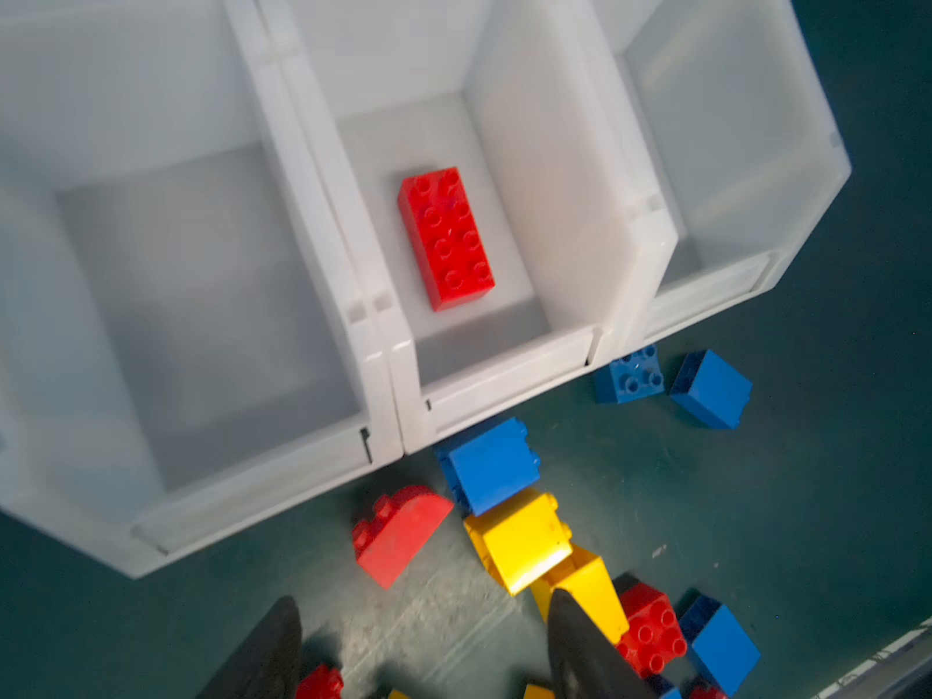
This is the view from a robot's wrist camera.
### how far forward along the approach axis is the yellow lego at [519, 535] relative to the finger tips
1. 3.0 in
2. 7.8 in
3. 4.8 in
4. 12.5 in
1

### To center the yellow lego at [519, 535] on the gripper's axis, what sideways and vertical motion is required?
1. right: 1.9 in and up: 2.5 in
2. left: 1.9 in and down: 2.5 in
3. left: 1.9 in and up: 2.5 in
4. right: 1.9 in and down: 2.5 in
4

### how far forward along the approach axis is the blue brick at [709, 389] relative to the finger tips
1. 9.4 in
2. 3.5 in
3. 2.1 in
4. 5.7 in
4

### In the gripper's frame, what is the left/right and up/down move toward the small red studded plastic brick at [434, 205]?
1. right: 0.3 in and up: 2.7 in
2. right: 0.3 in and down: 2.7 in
1

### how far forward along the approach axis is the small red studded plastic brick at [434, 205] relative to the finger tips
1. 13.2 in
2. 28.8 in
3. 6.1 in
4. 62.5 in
3

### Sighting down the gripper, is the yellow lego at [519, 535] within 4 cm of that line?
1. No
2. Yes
1

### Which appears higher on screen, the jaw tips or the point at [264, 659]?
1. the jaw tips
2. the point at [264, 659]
1

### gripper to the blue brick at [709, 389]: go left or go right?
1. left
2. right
2

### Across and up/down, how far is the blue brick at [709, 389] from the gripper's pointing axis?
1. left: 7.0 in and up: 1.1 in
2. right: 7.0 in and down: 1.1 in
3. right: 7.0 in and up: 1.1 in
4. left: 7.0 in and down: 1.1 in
2

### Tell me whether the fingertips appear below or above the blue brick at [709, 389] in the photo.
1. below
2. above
1

